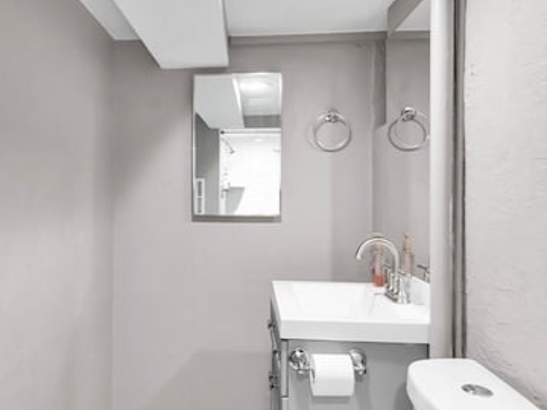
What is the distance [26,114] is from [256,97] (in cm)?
130

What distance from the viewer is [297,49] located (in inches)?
94.7

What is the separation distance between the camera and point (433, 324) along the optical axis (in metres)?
1.49

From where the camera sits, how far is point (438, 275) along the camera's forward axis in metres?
1.48

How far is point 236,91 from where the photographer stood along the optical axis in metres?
2.39

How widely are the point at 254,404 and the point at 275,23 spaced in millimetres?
2007

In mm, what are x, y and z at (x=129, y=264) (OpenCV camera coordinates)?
(-804, 332, 2374)

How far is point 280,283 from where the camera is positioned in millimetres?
2041

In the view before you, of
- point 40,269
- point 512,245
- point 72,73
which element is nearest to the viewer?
point 512,245

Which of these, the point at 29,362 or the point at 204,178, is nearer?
the point at 29,362

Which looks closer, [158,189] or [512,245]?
[512,245]

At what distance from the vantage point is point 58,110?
1607mm

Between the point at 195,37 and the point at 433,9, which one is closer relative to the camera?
the point at 433,9

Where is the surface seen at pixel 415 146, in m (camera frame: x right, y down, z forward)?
(0.55, -0.24, 1.87)

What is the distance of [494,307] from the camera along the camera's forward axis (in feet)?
4.33

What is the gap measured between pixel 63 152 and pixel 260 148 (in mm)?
1069

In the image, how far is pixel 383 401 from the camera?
153 centimetres

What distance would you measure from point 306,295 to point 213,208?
2.34 feet

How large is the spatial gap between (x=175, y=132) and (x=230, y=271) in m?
0.82

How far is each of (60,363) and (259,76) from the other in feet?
5.55

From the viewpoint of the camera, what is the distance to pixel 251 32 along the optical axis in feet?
7.63

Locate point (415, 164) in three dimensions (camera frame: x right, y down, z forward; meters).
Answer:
(0.55, -0.16, 1.86)

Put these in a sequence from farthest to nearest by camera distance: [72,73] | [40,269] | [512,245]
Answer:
[72,73]
[40,269]
[512,245]
